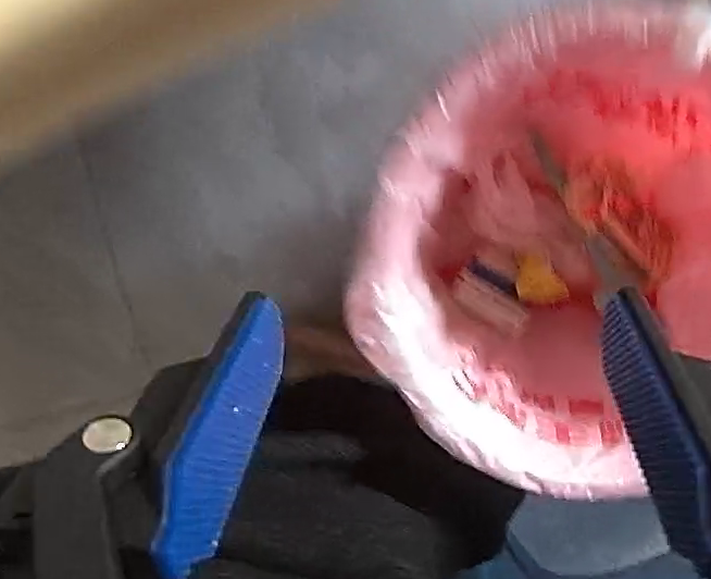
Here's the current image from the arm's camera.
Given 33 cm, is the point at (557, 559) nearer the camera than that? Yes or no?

no

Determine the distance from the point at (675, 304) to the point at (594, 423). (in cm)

around 12.5 cm

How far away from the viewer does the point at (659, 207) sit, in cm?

around 48.7 cm

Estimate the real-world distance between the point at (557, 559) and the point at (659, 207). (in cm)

around 28.4 cm

